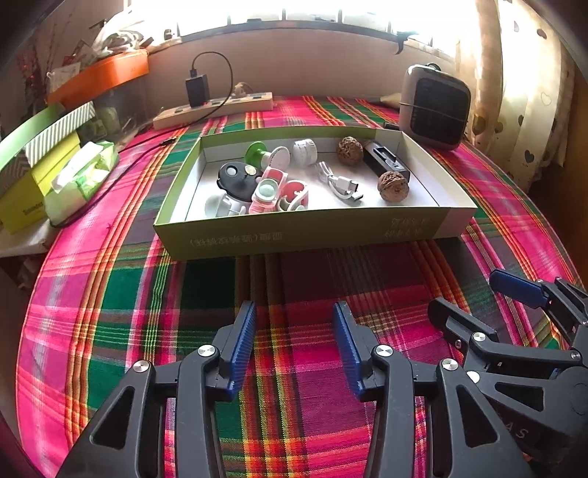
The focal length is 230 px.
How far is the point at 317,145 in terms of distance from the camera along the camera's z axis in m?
0.237

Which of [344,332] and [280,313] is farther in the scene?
[280,313]

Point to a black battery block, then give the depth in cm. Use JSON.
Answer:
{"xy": [386, 163], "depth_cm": 20.2}

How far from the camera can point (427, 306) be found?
0.416 ft

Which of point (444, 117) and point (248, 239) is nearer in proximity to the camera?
point (248, 239)

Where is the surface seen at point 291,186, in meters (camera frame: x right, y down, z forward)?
(-0.001, -0.050, 0.174)

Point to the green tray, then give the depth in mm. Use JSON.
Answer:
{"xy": [312, 236], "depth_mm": 143}

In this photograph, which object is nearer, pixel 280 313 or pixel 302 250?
pixel 280 313

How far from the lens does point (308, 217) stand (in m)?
0.130

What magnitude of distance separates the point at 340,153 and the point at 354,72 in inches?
16.97

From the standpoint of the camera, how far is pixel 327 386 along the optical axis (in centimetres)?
10.0

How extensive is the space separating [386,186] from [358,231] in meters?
0.065

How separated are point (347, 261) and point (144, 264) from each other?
0.499 ft

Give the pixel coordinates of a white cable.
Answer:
(340, 181)

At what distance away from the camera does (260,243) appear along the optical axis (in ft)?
0.474

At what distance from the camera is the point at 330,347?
0.114m

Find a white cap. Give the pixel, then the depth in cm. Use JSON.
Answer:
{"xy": [305, 152], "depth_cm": 20.8}

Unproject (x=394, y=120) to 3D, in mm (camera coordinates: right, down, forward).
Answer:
(206, -265, 376)

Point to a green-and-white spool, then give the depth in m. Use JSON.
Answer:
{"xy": [266, 155], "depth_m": 0.190}

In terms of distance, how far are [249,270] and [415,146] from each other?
0.219 meters

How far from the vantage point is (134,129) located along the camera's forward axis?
0.399 metres

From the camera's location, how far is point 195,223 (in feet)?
0.412
